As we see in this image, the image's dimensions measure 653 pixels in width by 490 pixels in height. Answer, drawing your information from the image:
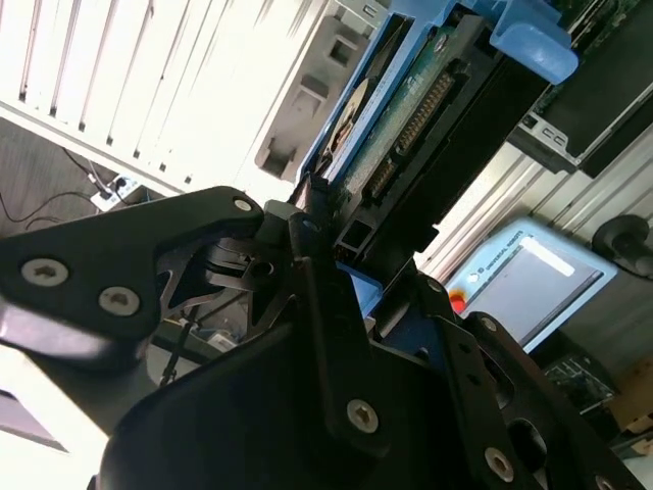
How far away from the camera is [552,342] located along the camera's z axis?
1932mm

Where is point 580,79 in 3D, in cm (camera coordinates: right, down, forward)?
(30.7, -19.7, 48.2)

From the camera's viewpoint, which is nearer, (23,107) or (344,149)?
(344,149)

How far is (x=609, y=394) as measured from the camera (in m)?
1.940

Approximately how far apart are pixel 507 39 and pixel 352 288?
68 mm

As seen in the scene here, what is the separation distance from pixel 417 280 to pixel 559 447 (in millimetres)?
55

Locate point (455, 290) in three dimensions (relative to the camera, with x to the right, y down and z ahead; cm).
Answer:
(21.4, 7.7, 66.0)

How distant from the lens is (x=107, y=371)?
6.5 centimetres

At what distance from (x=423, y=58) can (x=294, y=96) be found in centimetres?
42.2

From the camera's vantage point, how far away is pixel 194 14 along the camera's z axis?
48.8 cm

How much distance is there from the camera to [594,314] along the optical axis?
1.848 meters

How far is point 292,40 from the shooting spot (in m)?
0.502

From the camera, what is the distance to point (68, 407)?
6.1 centimetres

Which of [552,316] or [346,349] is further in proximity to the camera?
[552,316]

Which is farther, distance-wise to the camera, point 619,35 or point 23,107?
point 23,107

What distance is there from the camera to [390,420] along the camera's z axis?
0.067 metres

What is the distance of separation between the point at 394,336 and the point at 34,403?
0.285 feet

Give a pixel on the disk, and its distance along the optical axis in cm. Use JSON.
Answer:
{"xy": [409, 123], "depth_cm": 11.2}
